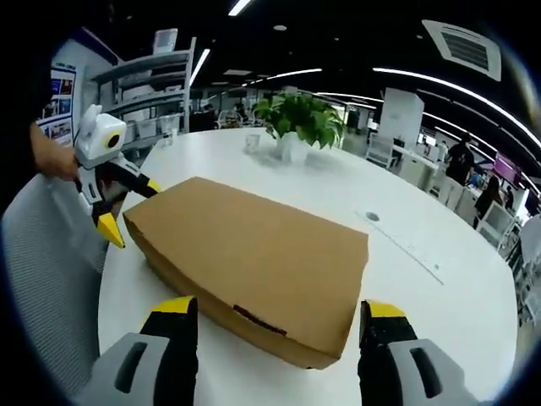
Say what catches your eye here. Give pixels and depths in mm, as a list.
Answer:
- potted green plant (300, 118): 581 mm

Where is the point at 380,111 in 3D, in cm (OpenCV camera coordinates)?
(318.4, -331.5, 415.6)

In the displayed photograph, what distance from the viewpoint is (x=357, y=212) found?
0.43 metres

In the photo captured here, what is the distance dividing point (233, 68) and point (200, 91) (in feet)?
4.90

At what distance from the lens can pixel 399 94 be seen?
11.040ft

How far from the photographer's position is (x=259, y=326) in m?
0.10

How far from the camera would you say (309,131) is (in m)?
0.59

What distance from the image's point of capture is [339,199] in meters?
0.48

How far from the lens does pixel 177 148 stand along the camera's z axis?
0.86 m

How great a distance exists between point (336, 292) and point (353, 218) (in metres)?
0.32

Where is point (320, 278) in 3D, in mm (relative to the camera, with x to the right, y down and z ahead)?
(32, 46, 128)

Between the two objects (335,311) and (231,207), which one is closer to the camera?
(335,311)

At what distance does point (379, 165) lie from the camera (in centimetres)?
270.5

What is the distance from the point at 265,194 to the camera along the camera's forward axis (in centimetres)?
45.4

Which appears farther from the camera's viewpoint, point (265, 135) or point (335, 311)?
point (265, 135)

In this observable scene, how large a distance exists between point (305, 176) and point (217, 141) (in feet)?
2.33

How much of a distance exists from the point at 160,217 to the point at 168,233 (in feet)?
0.13

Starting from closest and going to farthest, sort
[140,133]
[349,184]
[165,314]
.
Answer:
[165,314] → [349,184] → [140,133]
